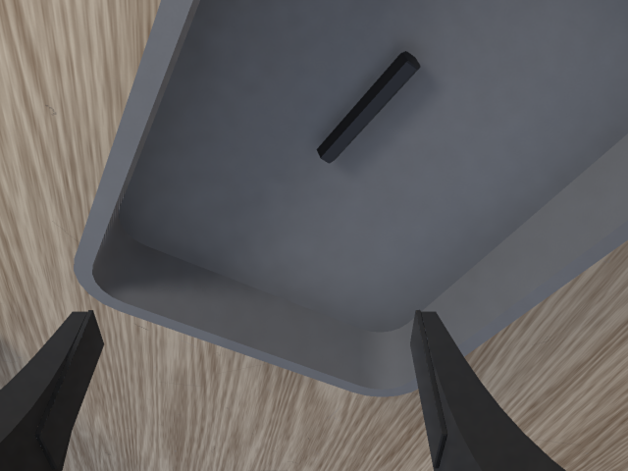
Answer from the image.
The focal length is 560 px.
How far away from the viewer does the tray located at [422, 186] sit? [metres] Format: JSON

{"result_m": 0.245}

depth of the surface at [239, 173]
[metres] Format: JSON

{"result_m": 0.247}

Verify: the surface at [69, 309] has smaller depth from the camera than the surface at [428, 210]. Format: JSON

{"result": false}

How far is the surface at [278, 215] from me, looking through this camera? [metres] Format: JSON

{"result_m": 0.263}

